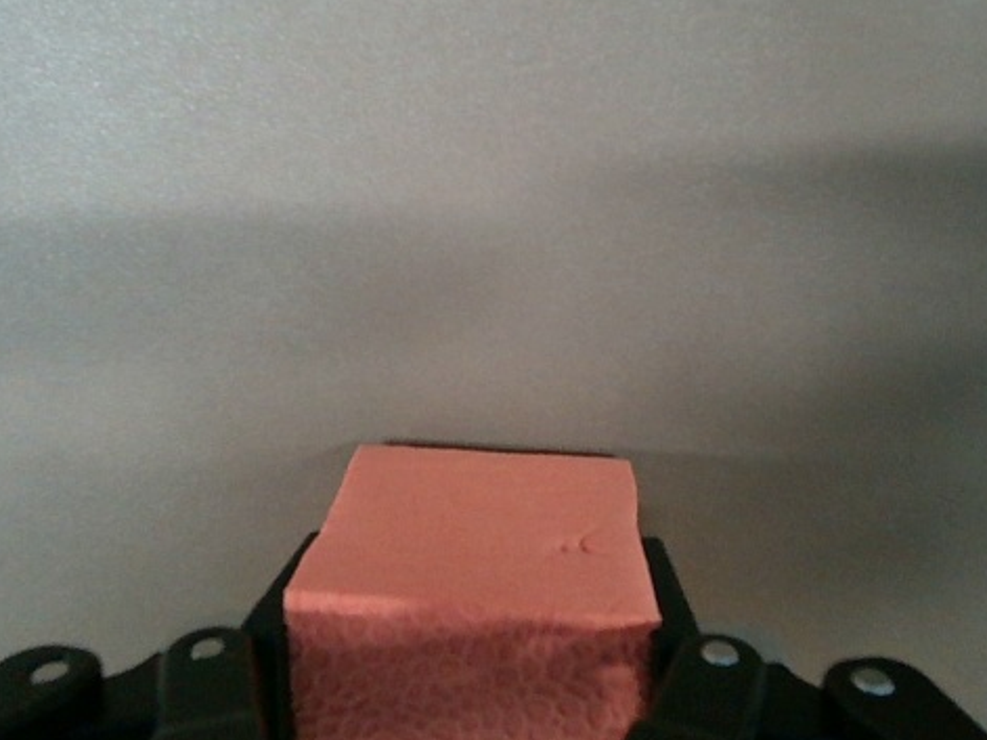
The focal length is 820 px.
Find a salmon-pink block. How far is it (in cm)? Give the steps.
Position in the image: (474, 611)
Endpoints: (288, 617), (659, 617)
Size in pixels = 659 - 288 = 371 px
Actual size ~ 5.7 cm
Depth = focal length * actual size / size in pixels = 820 * 5.7 / 371 = 12.6 cm
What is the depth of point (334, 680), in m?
0.123
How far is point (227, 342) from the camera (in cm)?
17.9
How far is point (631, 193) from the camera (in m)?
0.175
